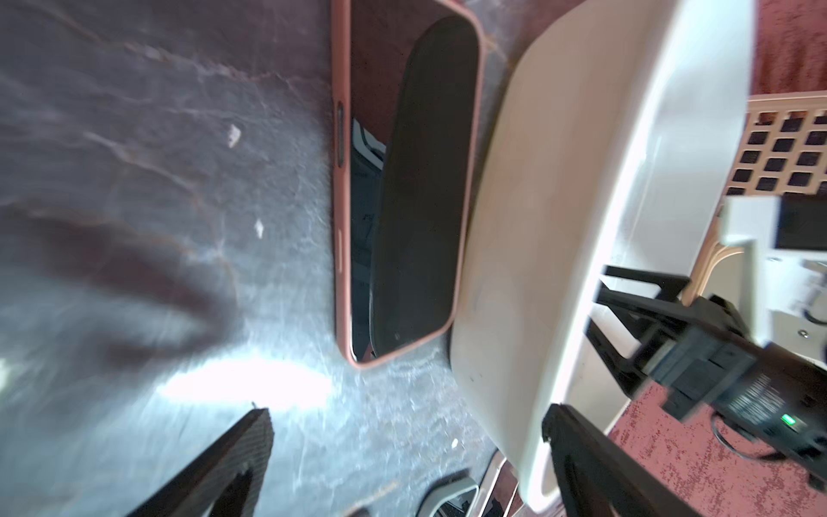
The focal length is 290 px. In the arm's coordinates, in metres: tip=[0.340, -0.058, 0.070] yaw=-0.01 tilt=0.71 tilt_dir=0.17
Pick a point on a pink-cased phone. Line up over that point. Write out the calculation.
Pink-cased phone: pixel (337, 18)
Where the gripper would land: (344, 349)
Error right in the picture: about 0.011 m, ignoring height (the point only appears left of the landing spot because of the viewpoint)
Error up in the picture: about 0.117 m
Picture right, in the arm's axes = (cos(yaw), sin(yaw)) = (cos(-0.01), sin(-0.01)) = (1.000, -0.010)
Picture up, in the arm's axes = (-sin(yaw), cos(yaw)) = (0.010, 1.000)
Move = error right * picture right + error up * picture up = 0.011 * (1.000, -0.010) + 0.117 * (0.010, 1.000) = (0.012, 0.117) m
New position = tip + move = (0.340, -0.058) + (0.012, 0.117) = (0.352, 0.059) m
Distance to move = sqrt(0.012^2 + 0.117^2) = 0.118 m
Lined up before the move (within 0.02 m)? 0.118 >= 0.02, so no
